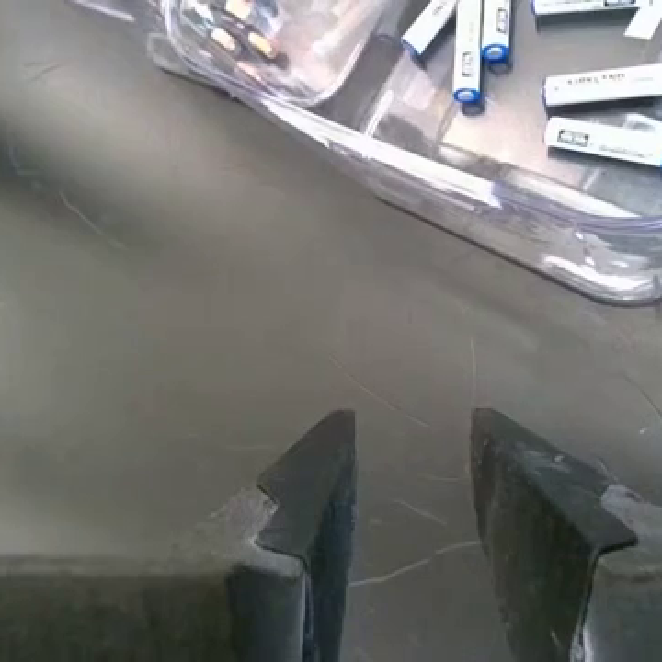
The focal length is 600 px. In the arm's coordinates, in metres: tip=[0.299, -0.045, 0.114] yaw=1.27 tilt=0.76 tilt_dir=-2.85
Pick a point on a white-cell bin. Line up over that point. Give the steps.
White-cell bin: at (563, 111)
Going straight down, the gripper lands at: (539, 462)
Offset right in the picture ≈ 0.019 m
Offset up in the picture ≈ 0.130 m
Picture right, in the arm's axes = (cos(yaw), sin(yaw)) = (cos(1.27), sin(1.27)) = (0.296, 0.955)
Picture up, in the arm's axes = (-sin(yaw), cos(yaw)) = (-0.955, 0.296)
Move = offset right × picture right + offset up × picture up = 0.019 × (0.296, 0.955) + 0.130 × (-0.955, 0.296) = (-0.119, 0.057) m
Goal = tip + move = (0.299, -0.045) + (-0.119, 0.057) = (0.180, 0.012) m
Length of the move = √((-0.119)² + 0.057²) = 0.132 m
Lined up before moving (within 0.02 m)? 0.132 ≥ 0.02, so no
